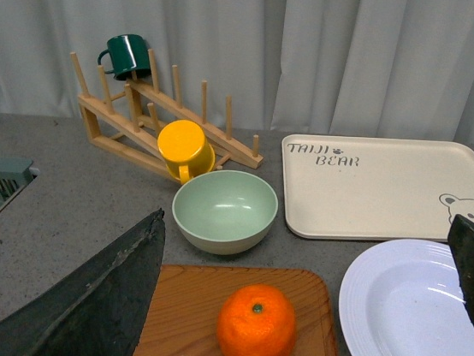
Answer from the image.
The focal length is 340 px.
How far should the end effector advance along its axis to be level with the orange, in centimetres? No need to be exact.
Only counting the approach direction, the orange is forward of the fingertip plane by 11 centimetres.
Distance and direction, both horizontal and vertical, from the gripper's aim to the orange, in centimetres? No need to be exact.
The planar move that aligns the end effector with the orange is 2 centimetres left and 20 centimetres down.
